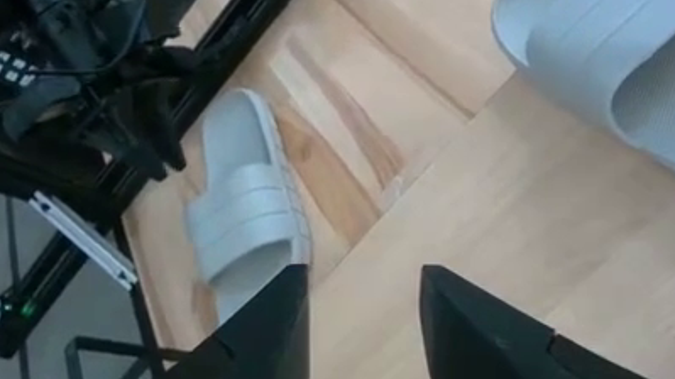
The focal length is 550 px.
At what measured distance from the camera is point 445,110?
43.7 cm

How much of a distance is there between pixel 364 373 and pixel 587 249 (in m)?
0.15

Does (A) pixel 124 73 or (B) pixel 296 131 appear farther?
(B) pixel 296 131

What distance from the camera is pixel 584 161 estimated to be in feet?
1.01

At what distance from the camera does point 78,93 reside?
1.226ft

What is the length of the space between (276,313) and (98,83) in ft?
1.19

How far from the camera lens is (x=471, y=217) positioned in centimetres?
33.8

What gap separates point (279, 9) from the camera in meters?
0.63

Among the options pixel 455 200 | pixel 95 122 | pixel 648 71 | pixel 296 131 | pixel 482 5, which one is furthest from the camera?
pixel 296 131

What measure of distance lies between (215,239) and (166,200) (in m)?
0.20

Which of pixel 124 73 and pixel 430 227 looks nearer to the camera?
pixel 430 227

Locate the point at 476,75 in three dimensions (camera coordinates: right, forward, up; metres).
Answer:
(0.108, 0.431, 0.089)

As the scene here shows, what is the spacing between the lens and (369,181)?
0.46m

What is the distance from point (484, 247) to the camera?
32.6cm

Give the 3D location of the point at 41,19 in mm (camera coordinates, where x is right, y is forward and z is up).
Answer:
(-219, 400, 126)

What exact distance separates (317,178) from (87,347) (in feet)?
0.80

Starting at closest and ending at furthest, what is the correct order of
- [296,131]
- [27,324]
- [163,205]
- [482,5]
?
[482,5], [296,131], [163,205], [27,324]

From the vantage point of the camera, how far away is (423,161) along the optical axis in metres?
0.43

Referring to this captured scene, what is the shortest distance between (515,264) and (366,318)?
10.3 cm

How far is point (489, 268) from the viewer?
320 mm

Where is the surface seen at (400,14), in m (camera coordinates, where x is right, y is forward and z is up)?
(0.057, 0.508, 0.161)

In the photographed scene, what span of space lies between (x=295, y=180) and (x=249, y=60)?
0.20 meters

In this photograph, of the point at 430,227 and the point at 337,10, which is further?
the point at 337,10
